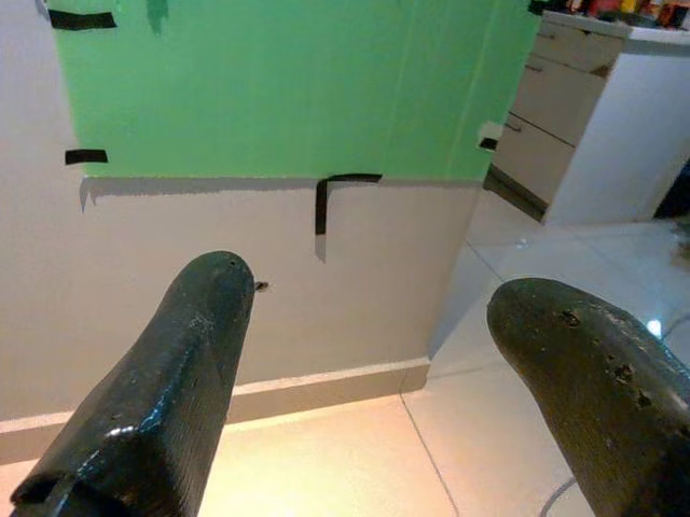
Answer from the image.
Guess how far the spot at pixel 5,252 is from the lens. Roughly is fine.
58 cm
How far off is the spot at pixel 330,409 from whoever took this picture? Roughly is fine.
89 cm
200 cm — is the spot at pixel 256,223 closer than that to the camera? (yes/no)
yes
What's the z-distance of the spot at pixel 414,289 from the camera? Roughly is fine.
84 cm
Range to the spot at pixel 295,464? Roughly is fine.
81 cm
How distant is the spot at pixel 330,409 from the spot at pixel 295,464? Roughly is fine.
13 cm
